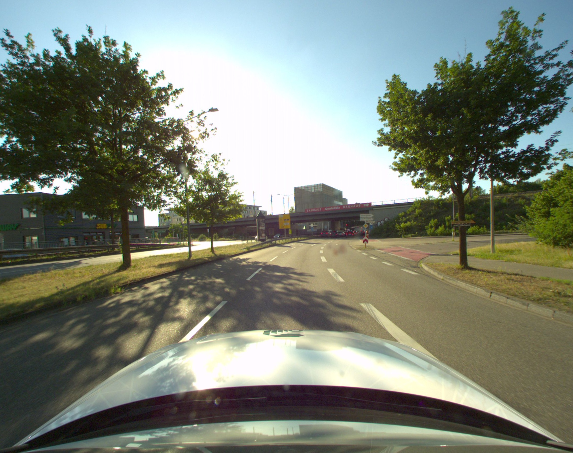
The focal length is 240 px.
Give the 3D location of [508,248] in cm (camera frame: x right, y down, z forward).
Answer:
(1426, 144, 1609)

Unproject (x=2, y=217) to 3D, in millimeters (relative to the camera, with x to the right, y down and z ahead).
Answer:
(-32083, -1016, 26659)

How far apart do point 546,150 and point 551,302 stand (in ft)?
14.0

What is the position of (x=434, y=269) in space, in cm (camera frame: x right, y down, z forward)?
(602, 174, 1009)

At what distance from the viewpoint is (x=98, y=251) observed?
24.2m

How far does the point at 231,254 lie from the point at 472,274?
1427 cm

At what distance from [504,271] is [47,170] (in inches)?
611

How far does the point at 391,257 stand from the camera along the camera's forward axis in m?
16.7

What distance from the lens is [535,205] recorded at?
17.0 meters

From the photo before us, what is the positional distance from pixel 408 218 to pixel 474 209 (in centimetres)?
1013

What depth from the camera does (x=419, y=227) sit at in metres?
43.3

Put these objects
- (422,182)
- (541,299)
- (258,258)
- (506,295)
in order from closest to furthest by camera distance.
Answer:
(541,299), (506,295), (422,182), (258,258)

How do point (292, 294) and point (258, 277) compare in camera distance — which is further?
point (258, 277)

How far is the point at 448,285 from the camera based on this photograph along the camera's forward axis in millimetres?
7535

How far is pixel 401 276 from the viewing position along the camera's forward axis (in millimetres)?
9190

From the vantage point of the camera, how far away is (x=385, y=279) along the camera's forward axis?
28.5 feet

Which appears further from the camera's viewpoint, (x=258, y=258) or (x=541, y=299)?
(x=258, y=258)

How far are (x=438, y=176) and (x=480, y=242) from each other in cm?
2127

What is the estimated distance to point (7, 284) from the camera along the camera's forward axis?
725cm

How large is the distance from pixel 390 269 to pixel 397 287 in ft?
12.5

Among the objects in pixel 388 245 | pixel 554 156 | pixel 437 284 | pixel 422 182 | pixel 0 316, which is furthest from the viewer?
pixel 388 245

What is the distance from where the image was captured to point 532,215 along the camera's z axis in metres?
17.1

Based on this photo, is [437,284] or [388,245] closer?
[437,284]
